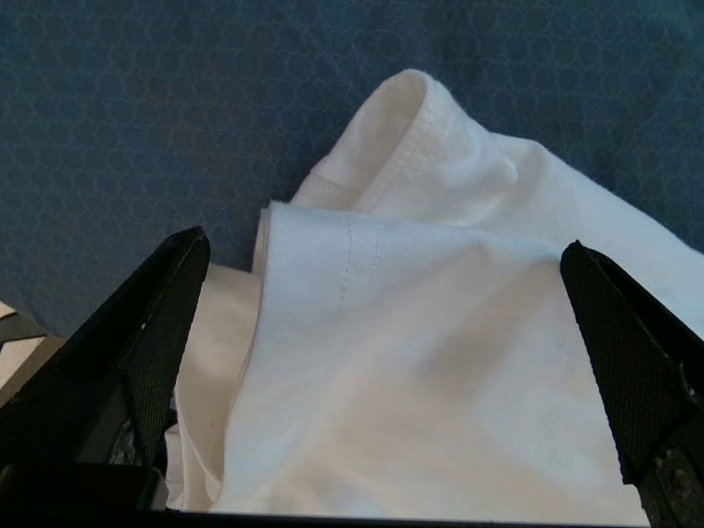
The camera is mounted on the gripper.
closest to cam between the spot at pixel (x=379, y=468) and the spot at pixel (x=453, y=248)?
The spot at pixel (x=453, y=248).

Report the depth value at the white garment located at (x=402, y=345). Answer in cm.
Approximately 15.1 centimetres.

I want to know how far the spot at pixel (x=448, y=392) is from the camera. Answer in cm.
Approximately 15.7 centimetres.

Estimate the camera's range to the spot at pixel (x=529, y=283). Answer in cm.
Approximately 14.5 centimetres.

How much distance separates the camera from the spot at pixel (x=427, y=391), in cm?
Approximately 15.7 centimetres.

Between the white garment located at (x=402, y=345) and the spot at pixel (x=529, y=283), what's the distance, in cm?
Approximately 4.3 centimetres.

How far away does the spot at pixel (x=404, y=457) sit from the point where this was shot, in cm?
Approximately 16.6 centimetres.

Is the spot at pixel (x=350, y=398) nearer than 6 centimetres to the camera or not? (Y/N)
N.

